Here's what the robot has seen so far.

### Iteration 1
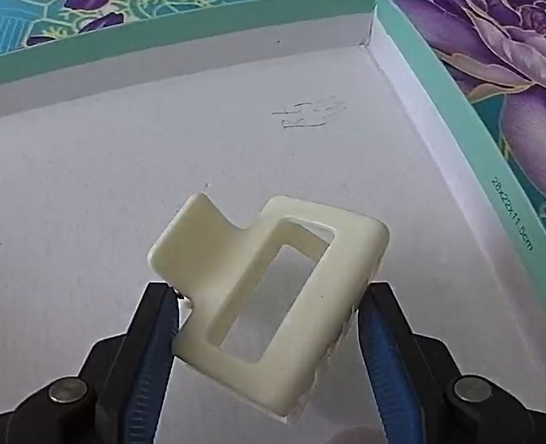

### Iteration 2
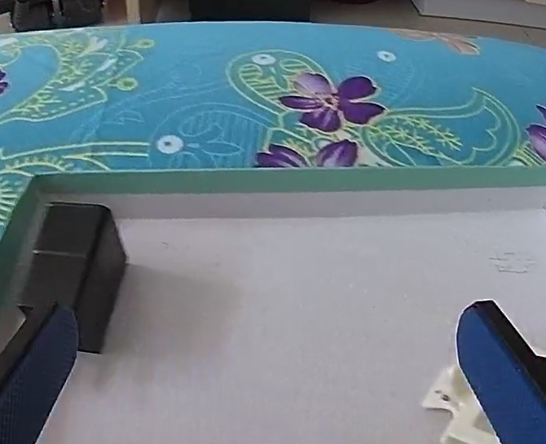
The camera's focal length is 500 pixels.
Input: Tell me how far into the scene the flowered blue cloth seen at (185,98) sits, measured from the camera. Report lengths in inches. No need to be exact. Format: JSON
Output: {"estimate_in": 12}
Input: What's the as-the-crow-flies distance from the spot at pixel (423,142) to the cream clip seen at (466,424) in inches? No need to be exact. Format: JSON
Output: {"estimate_in": 7}
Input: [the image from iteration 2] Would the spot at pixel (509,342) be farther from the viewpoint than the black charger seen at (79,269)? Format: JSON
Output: {"estimate": false}
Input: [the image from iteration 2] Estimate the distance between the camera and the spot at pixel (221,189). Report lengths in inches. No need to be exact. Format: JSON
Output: {"estimate_in": 10}
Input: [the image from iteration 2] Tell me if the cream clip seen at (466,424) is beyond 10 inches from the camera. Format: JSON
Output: {"estimate": false}
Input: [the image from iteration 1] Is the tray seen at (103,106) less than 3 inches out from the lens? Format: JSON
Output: {"estimate": false}
